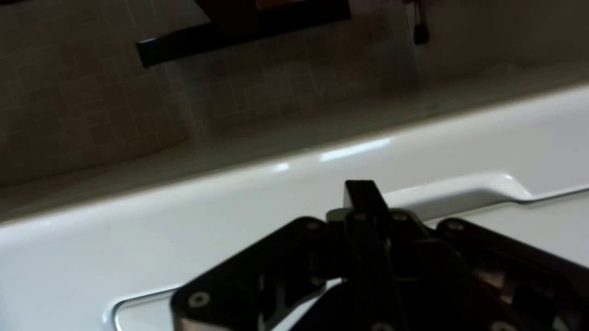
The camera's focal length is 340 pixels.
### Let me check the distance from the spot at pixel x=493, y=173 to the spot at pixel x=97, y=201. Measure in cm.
29

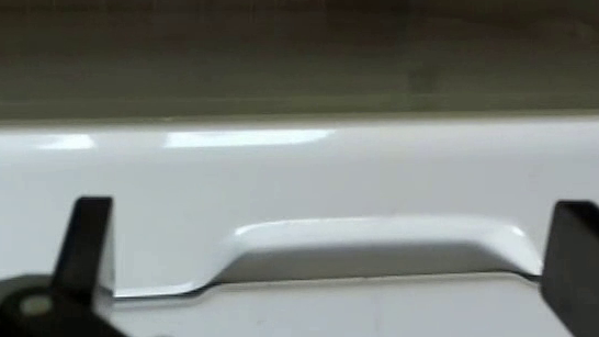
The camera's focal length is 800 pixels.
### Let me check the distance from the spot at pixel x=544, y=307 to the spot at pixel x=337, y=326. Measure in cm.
10

